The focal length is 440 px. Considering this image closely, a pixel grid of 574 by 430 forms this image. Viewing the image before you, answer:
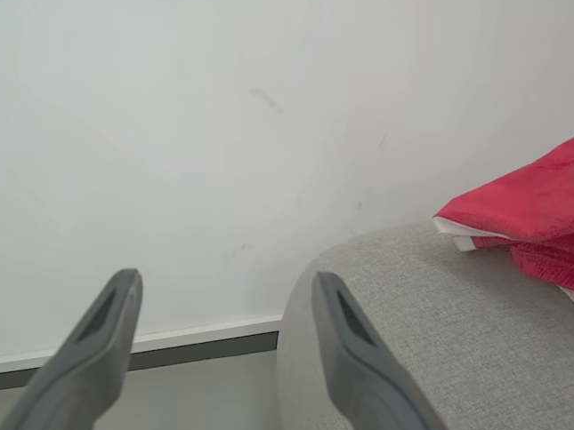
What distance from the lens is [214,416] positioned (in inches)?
25.00

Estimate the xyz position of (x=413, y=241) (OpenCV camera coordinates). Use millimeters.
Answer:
(107, 23, 391)

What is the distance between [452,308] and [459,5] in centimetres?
43.7

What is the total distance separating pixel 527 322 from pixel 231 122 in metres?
0.42

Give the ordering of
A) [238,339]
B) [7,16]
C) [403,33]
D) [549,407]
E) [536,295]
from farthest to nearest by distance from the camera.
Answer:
[238,339] > [403,33] > [7,16] > [536,295] > [549,407]

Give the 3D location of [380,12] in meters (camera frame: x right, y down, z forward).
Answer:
(0.110, -0.246, 0.568)

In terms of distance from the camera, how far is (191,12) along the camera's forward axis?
1.720 feet

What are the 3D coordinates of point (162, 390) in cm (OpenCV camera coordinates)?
(-20.8, 29.2, 68.2)

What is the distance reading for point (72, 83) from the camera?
20.68 inches

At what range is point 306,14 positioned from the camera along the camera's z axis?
1.807ft

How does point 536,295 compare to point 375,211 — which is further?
point 375,211

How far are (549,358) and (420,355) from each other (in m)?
0.07

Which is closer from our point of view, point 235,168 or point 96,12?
point 96,12

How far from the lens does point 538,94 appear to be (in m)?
0.65

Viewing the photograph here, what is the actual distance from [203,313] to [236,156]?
0.27 m

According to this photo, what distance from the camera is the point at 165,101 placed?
55.7 centimetres

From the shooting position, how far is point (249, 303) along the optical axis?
0.71 metres

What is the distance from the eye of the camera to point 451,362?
26.8 cm

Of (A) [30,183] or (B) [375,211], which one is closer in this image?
(A) [30,183]

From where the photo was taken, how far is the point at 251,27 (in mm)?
544

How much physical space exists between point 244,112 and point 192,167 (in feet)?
0.33

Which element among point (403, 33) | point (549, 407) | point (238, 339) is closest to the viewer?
point (549, 407)

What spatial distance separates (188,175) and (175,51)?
0.518ft
